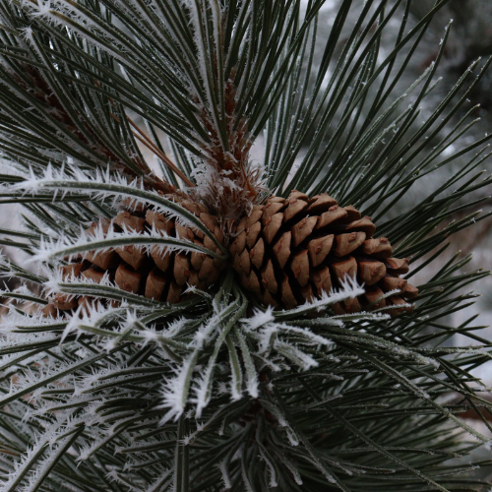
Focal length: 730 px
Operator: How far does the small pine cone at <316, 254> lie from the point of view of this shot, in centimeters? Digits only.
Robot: 25.1
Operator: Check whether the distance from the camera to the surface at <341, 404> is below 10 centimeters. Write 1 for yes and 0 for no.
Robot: 0
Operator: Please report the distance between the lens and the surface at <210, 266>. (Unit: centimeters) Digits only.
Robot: 25.7
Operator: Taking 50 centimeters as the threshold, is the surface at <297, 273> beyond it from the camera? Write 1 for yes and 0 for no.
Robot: 0
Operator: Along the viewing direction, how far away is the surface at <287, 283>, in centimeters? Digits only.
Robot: 25.4
